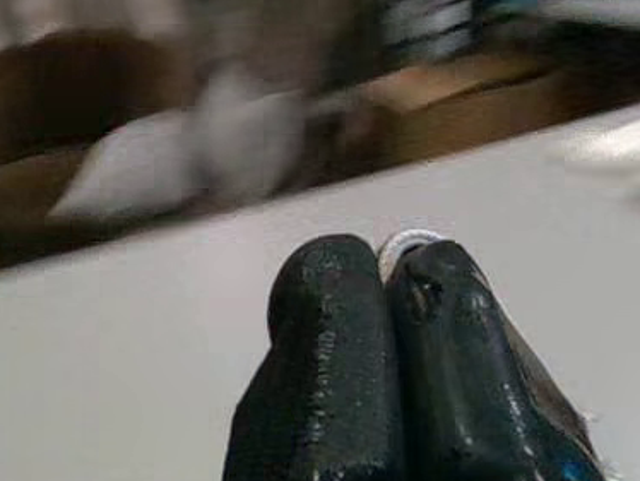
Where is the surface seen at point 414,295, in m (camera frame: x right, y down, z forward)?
(0.011, 0.006, 0.082)

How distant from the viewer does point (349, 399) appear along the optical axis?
64mm

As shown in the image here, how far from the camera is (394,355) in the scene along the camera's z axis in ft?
0.24

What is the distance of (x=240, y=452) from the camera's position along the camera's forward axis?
0.211ft

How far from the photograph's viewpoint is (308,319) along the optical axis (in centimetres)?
7.5

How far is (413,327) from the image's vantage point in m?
0.08

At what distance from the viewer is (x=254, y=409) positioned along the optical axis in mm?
67

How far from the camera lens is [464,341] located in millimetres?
71

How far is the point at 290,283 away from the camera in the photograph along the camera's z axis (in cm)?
8.5

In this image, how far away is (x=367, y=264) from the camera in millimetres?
89
